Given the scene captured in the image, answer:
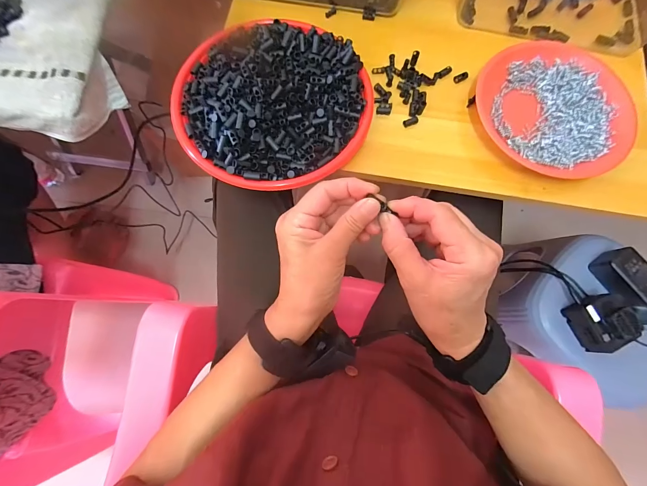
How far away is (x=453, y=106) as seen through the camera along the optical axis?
415 mm

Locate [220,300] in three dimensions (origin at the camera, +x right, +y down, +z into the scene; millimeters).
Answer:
(-145, 82, 432)

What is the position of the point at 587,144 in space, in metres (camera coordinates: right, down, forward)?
(0.326, -0.121, 0.376)

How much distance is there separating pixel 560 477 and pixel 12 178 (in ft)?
2.606

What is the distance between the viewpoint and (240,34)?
1.234 feet

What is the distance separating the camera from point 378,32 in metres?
0.438

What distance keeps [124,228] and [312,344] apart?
0.832m

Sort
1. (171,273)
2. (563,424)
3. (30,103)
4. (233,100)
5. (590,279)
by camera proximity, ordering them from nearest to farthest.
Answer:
(563,424)
(233,100)
(30,103)
(590,279)
(171,273)

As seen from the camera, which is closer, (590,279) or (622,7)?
(622,7)

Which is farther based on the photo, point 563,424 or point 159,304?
point 159,304

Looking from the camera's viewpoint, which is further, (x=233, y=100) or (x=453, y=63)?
(x=453, y=63)

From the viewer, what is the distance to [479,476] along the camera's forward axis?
0.849 ft

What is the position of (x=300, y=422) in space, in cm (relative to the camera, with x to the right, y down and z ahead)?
(-1.9, 15.2, 25.8)

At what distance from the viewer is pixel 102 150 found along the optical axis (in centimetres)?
96.9

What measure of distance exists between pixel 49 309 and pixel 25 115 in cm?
27.9

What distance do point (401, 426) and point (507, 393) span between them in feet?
0.302

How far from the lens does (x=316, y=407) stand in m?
0.273

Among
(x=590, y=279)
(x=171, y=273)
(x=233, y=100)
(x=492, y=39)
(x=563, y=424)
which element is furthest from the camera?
(x=171, y=273)

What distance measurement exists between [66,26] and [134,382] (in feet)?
1.548

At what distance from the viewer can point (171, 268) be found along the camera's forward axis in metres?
0.854

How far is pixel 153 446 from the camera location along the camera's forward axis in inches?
10.40

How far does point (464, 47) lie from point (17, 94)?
596 mm

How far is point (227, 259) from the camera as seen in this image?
448 millimetres
